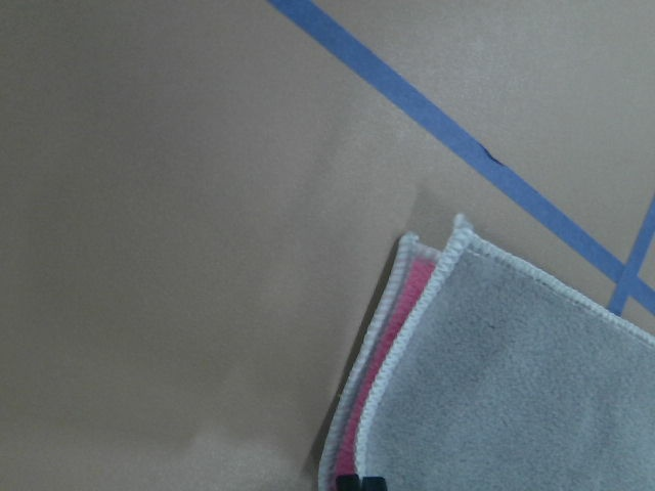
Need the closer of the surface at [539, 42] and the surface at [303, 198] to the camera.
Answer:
The surface at [303, 198].
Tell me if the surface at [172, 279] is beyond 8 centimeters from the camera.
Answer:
Yes.
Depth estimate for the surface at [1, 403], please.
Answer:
13.5 centimeters.
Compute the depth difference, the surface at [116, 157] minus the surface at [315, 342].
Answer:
-2.5 centimeters.
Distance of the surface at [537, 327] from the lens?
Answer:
19.8 centimeters.
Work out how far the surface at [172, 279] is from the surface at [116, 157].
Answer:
4.1 centimeters.
